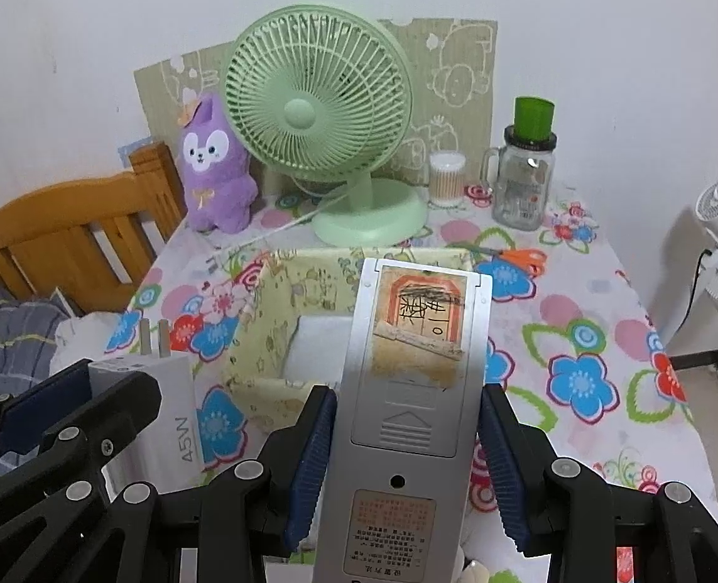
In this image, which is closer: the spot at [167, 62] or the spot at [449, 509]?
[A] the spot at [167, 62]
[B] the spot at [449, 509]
[B]
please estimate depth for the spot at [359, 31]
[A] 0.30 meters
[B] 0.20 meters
[A]
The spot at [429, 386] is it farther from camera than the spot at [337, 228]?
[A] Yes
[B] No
[B]
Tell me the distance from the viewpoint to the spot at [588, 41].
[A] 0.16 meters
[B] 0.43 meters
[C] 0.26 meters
[B]
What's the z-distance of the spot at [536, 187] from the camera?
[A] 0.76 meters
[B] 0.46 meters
[B]
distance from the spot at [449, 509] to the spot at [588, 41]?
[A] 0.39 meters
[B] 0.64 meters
[B]
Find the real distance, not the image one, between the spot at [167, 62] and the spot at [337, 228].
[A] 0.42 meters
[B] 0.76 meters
[A]
